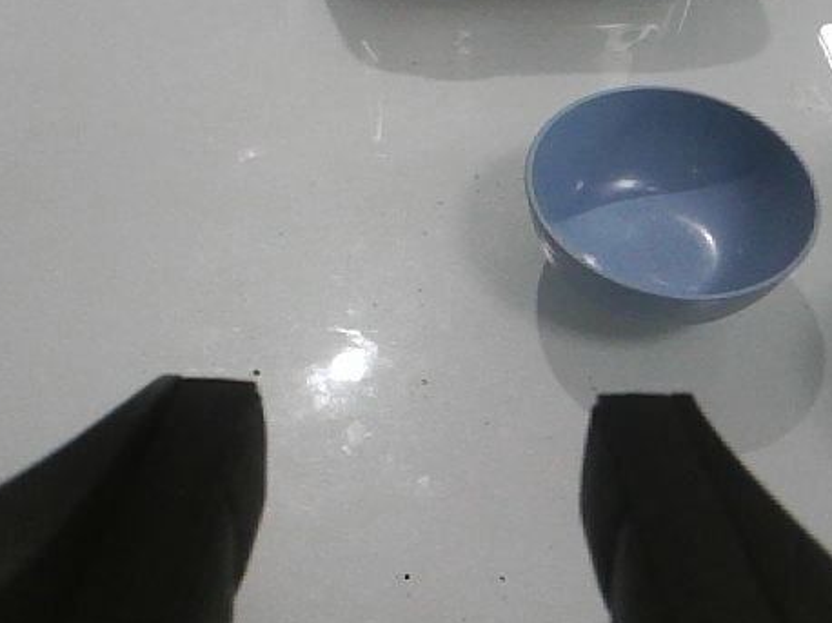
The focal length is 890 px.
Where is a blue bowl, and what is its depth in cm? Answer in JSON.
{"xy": [673, 204], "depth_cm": 47.3}
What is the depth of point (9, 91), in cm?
53.3
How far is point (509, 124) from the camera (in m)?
0.521
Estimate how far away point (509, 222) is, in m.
0.474
